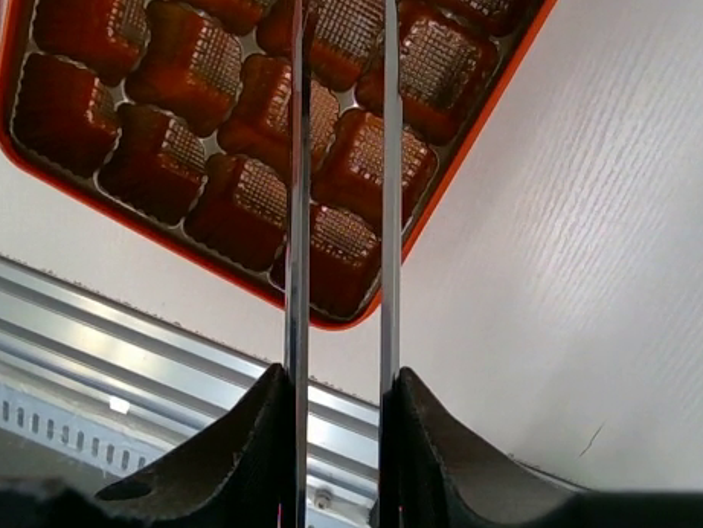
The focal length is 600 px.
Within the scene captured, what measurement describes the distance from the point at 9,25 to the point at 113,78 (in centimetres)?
4.1

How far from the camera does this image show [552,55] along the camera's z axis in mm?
255

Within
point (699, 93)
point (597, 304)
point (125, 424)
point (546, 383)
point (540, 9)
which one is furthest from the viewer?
point (125, 424)

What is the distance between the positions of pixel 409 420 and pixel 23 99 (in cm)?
23.5

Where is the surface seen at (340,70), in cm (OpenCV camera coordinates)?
(-0.5, -8.3, 26.3)

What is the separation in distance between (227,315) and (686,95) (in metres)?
0.25

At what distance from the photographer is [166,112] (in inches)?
9.99

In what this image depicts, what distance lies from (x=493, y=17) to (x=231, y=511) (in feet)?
0.76

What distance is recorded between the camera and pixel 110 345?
359mm

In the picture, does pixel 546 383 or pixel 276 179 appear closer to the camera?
pixel 276 179

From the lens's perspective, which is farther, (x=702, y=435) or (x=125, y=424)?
(x=125, y=424)

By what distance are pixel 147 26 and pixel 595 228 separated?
0.21 m

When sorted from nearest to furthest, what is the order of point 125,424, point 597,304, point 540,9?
point 540,9, point 597,304, point 125,424

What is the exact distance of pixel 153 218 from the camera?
0.26 m

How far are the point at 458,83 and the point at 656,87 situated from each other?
0.08 m

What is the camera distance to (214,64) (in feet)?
0.87

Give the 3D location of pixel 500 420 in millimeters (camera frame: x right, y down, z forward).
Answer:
(83, 86, 325)

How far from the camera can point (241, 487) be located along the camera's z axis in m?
0.07

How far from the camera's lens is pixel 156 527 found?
4.3cm

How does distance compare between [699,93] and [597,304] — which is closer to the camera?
[699,93]

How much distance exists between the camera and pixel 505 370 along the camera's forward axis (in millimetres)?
313

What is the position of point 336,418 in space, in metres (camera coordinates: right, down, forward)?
(-0.009, 0.091, 0.346)

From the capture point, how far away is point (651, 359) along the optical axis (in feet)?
0.97
